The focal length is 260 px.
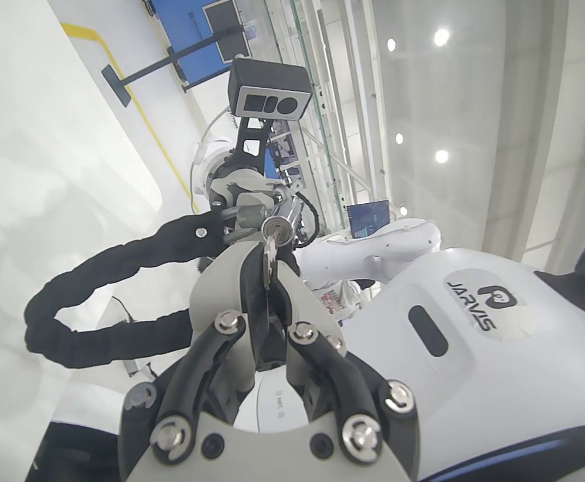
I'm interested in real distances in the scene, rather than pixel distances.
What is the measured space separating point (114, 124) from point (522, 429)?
782mm

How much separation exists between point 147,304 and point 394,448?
5.845ft

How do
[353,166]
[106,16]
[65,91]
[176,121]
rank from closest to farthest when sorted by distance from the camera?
[65,91] → [106,16] → [176,121] → [353,166]

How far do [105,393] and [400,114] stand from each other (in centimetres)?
568.8

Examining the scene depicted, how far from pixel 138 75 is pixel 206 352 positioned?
2870 millimetres

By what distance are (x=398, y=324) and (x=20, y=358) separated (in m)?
0.417

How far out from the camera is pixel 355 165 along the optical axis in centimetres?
619.2

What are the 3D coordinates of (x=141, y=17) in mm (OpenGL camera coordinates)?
(-2024, 3035, -3373)

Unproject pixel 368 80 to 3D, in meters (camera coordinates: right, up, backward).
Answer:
(1.389, 2.963, -5.051)

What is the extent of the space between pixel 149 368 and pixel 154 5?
4860mm

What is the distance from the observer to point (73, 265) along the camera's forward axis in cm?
30.7

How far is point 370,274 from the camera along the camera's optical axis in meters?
0.573

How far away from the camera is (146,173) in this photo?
1.957 ft

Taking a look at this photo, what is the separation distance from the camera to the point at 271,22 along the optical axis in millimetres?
4989

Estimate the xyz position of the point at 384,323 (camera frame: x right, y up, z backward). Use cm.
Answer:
(12.5, -11.2, -35.5)

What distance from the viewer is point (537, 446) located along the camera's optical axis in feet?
0.677

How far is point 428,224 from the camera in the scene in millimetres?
527

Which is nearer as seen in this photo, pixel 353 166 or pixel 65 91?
pixel 65 91

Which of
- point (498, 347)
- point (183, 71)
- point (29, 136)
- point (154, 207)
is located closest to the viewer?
point (498, 347)

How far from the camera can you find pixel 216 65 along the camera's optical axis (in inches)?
155.80

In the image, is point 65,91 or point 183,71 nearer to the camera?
point 65,91

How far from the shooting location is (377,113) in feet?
17.287

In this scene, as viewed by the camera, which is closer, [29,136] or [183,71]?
[29,136]
